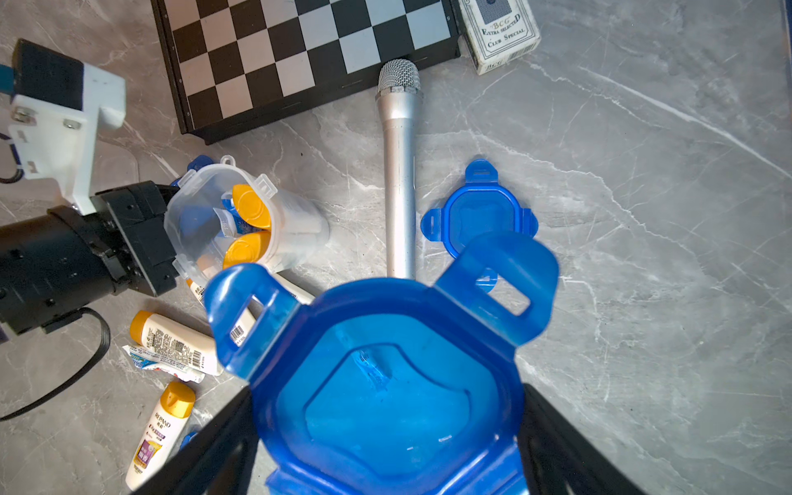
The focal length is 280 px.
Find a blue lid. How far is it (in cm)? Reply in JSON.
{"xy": [482, 208], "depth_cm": 29.3}
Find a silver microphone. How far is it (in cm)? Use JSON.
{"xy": [400, 95], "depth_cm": 26.9}
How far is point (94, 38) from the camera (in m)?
0.360
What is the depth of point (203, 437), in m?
0.071
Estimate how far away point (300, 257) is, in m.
0.282
